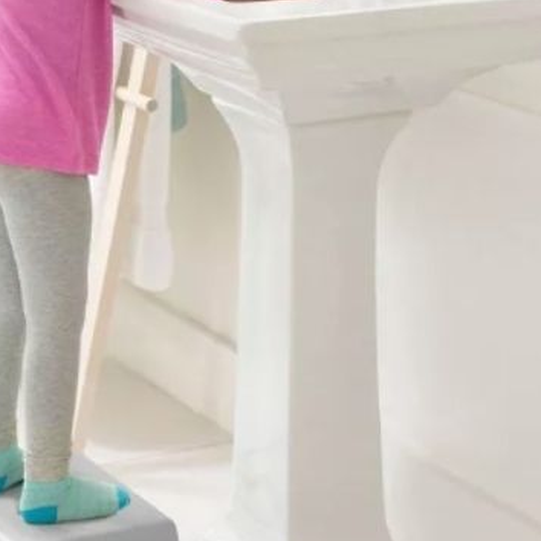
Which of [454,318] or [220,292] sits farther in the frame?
[220,292]

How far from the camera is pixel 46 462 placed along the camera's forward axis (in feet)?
15.0

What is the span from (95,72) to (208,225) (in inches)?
65.9

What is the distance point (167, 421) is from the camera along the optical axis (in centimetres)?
621

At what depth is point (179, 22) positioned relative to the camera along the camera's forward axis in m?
4.29

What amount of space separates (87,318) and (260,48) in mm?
1811

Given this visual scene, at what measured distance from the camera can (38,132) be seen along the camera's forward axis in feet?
14.5

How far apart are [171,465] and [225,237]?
430 millimetres

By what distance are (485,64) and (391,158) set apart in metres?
0.74

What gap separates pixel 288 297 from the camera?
15.7 ft

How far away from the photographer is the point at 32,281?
4.54 metres

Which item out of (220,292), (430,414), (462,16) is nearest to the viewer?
(462,16)

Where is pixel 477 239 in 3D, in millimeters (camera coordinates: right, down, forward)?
(283, -43, 4952)

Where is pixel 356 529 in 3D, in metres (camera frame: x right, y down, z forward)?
(0.12, 0.35, 4.92)

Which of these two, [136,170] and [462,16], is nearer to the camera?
[462,16]

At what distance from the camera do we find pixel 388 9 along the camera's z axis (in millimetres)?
4239

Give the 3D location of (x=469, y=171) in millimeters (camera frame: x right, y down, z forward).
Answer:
(271, -134, 4935)

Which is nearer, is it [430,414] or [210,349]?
[430,414]

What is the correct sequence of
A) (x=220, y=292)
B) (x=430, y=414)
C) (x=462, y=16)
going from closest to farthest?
(x=462, y=16), (x=430, y=414), (x=220, y=292)

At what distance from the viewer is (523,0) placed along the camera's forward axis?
436 cm

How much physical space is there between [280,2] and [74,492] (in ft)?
2.26

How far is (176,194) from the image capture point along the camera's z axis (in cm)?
628

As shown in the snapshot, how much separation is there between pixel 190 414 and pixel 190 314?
0.60 feet
